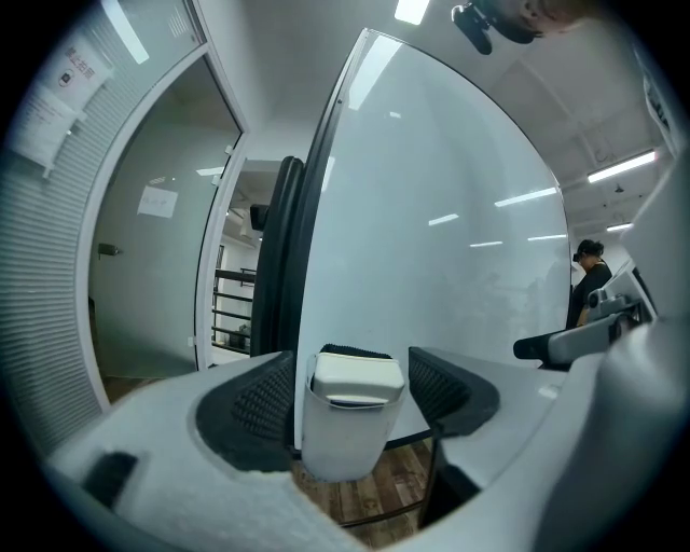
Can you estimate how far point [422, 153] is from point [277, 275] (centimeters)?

22.1

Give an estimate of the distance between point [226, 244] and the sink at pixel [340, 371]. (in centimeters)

No sink in this image.

